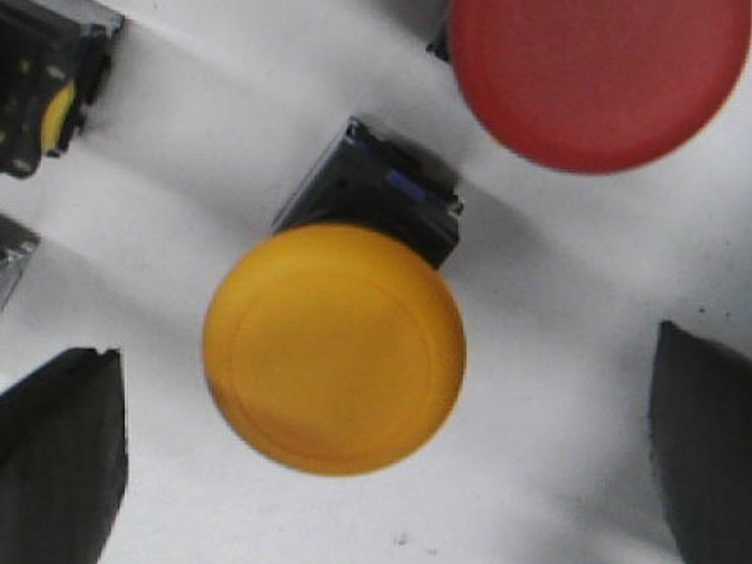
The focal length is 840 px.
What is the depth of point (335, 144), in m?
0.175
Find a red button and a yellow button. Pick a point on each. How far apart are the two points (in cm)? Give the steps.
Red button: at (602, 12), depth: about 10.6 cm
Yellow button: at (334, 334), depth: about 11.9 cm
Offset across the image: about 5.5 cm
Depth offset = 11.9 - 10.6 = 1.3 cm
Straight-line distance = sqrt(offset across the image^2 + depth offset^2) = sqrt(5.5^2 + 1.3^2) = 5.7 cm
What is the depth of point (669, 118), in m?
0.110
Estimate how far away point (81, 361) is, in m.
0.104
